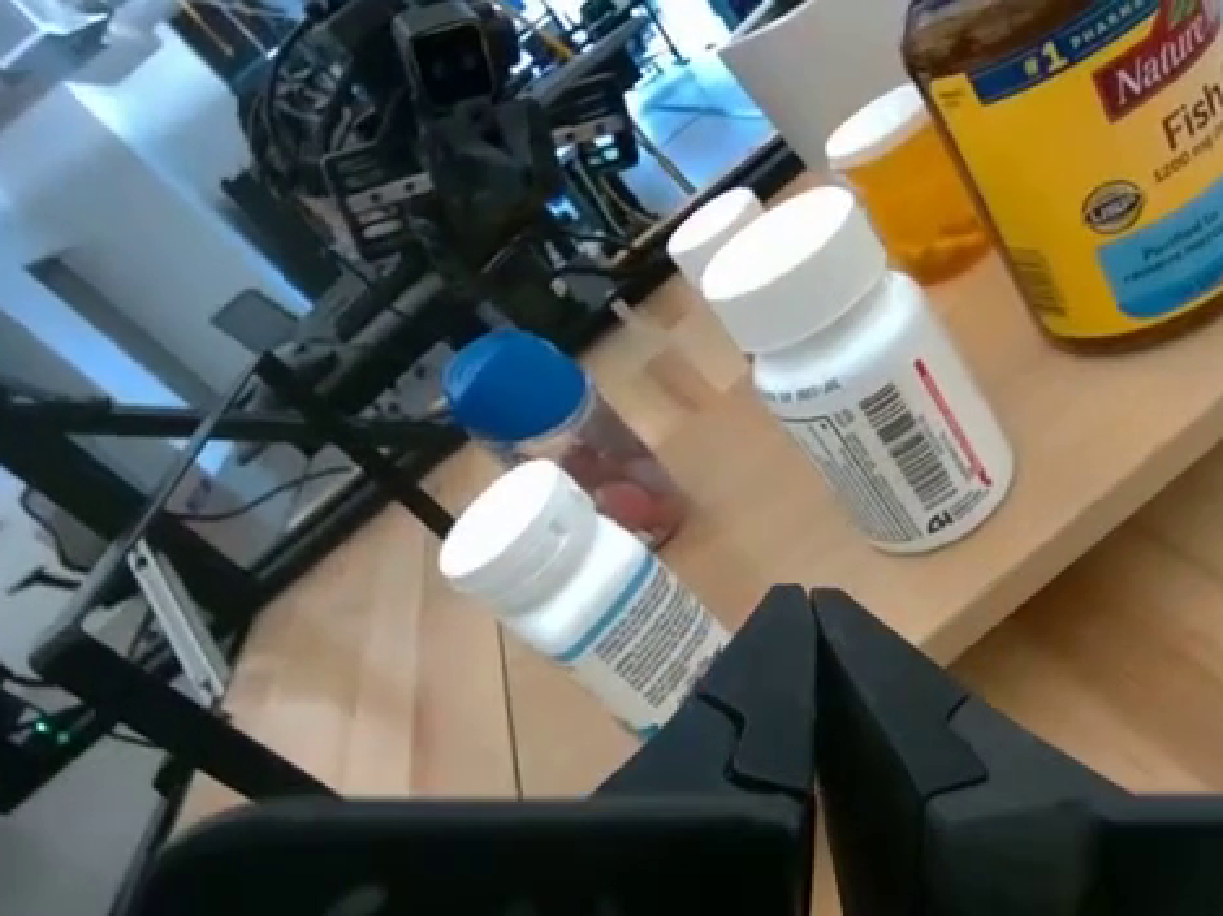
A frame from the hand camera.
Q1. How long is it, the bottle at (865,389)? Give it in m.
A1. approximately 0.102 m

Q2. Width of the bottle at (865,389) please. Give it in m.
A2. approximately 0.047 m

